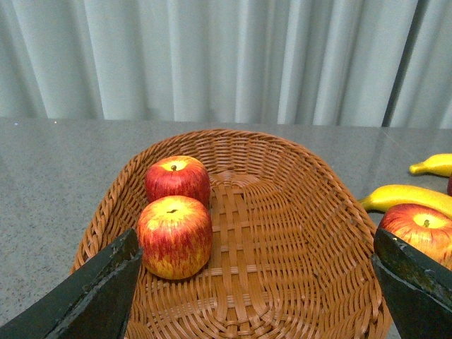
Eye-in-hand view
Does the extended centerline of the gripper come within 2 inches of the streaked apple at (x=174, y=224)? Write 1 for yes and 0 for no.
0
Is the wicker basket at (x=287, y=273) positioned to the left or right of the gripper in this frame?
right
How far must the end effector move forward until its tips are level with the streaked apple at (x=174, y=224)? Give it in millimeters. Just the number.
102
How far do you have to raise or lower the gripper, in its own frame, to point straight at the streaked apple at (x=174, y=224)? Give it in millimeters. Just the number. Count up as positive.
-81
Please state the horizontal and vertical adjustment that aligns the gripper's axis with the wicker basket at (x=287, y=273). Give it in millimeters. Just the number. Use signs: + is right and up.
(50, -144)
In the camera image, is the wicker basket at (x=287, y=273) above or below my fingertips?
below
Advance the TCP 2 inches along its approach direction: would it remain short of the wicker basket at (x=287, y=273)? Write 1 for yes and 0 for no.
1
